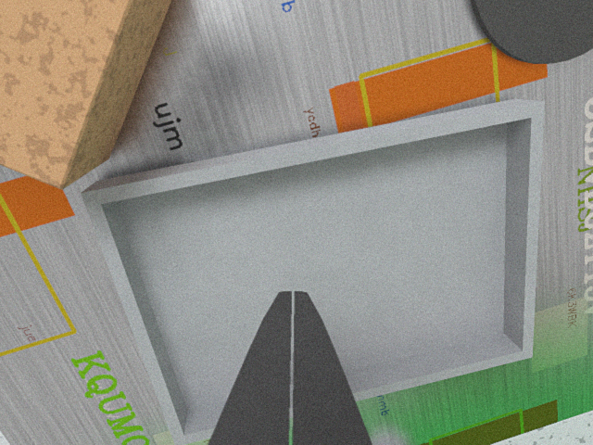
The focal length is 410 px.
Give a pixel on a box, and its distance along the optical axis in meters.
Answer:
(69, 81), 0.125 meters

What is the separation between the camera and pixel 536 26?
7.59 inches

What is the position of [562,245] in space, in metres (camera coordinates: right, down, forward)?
(0.158, 0.013, 0.242)

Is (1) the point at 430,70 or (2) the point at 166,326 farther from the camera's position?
(2) the point at 166,326

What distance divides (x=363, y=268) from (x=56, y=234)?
15.6 cm

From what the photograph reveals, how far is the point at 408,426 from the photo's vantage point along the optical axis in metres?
0.273

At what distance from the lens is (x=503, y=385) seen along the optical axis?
0.273 meters

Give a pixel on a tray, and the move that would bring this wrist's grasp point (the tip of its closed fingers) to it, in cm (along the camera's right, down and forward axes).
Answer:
[340,234], offset (2.5, -2.3, 5.3)

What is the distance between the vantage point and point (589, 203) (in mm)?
235

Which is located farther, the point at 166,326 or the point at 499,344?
the point at 499,344

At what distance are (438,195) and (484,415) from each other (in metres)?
0.169

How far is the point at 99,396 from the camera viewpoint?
230 mm

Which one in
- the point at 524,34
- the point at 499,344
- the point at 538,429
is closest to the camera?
the point at 524,34

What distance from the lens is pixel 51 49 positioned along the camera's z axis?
121mm

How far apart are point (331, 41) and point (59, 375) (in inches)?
8.77

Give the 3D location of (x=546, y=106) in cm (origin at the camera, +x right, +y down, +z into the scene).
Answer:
(12.9, -6.0, 21.1)

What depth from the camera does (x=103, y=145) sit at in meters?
0.165

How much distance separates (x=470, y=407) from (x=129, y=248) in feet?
0.790

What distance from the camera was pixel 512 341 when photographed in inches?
9.65
